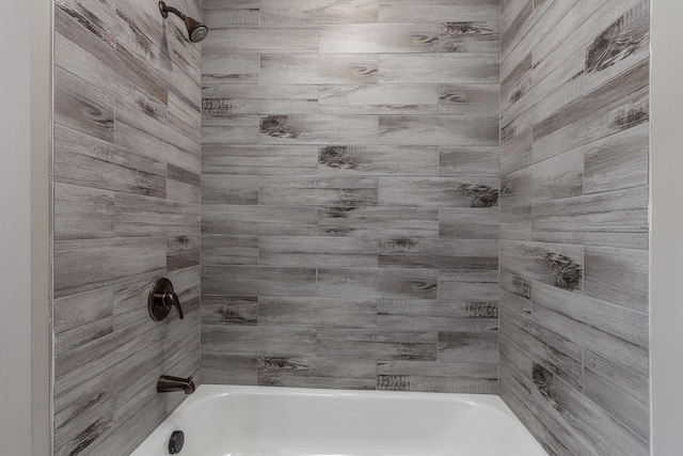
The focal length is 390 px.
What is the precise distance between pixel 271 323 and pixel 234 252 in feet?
1.20

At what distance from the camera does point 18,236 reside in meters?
0.80

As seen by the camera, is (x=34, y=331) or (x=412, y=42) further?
(x=412, y=42)

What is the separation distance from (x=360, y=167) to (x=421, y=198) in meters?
0.30

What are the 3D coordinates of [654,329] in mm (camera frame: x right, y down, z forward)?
(621, 201, 771)

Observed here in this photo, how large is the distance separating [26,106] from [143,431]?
1.07m

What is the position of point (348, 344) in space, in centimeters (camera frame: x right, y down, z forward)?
(3, 53, 176)

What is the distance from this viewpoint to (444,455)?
1.65 metres

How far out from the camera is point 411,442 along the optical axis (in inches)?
66.4

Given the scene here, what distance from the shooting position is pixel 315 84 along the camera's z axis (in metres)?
1.75

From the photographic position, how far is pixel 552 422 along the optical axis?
1.21 m

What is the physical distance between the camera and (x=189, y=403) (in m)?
1.62

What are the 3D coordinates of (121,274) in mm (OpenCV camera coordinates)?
(-664, 141, 1172)

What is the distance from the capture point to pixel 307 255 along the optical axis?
69.6 inches

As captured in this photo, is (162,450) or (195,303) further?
(195,303)

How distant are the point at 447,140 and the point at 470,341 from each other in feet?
2.96

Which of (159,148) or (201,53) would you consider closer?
(159,148)

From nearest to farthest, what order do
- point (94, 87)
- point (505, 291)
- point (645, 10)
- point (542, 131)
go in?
point (645, 10) < point (94, 87) < point (542, 131) < point (505, 291)

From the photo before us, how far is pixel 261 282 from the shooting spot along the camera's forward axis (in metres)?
1.78

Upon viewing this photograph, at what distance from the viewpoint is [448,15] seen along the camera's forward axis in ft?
5.65

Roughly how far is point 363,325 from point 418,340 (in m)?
0.26

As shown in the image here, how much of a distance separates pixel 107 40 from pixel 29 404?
94cm

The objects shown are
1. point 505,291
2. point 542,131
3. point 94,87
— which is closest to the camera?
point 94,87
